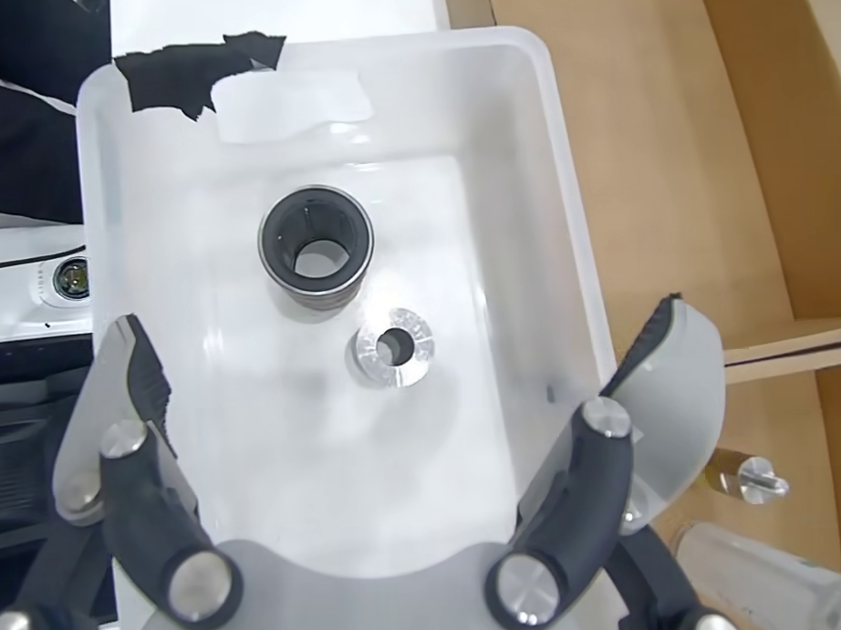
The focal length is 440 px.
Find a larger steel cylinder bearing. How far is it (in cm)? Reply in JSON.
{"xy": [319, 213], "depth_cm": 21.0}
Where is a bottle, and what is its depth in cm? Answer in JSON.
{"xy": [818, 611], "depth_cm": 16.5}
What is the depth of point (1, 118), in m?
0.453
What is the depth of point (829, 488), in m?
0.263
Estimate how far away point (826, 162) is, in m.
0.248
